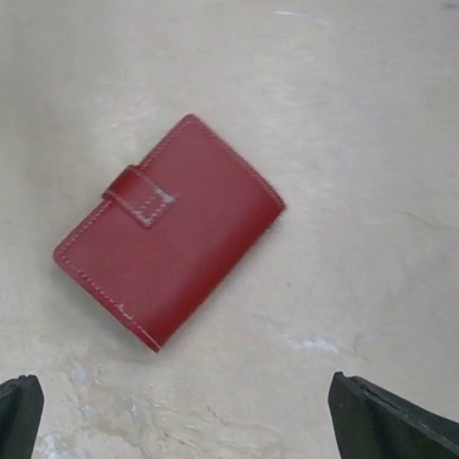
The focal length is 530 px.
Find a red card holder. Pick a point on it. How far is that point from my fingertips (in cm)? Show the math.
Where the fingertips would meet: pixel (183, 401), depth ~ 14.6 cm
Red card holder: pixel (188, 210), depth ~ 26.7 cm
Ahead = object depth - fingertip depth = 26.7 - 14.6 = 12.1 cm
Right of the fingertips ~ 0.0 cm
Down from the fingertips ~ -6.7 cm
Straight-line distance = sqrt(ahead**2 + right**2 + down**2) = sqrt(12.1**2 + 0.0**2 + (-6.7)**2) = 13.8 cm
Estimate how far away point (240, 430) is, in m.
0.28
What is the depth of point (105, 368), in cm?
27.9
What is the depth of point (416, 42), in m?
0.33
